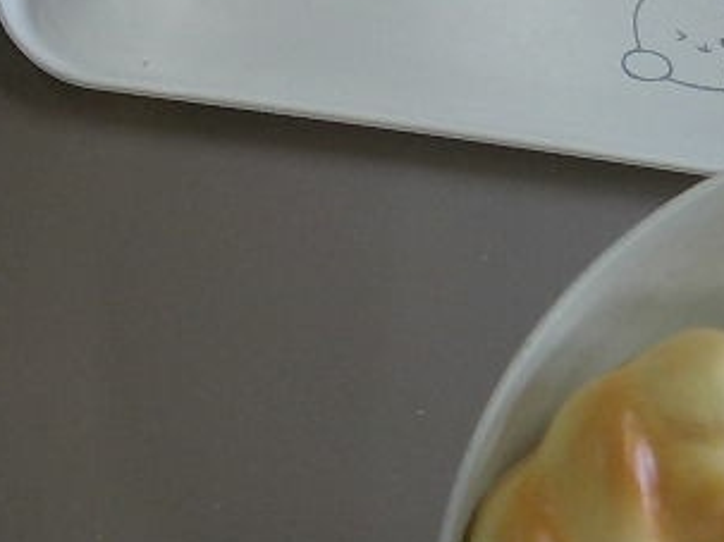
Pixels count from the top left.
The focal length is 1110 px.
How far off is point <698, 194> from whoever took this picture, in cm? 19.4 cm
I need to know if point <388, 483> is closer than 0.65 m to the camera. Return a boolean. True
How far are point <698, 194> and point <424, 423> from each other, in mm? 175 mm
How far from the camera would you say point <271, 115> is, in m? 0.362 m
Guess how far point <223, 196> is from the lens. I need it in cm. 35.2 cm
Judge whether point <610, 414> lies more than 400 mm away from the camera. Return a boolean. False
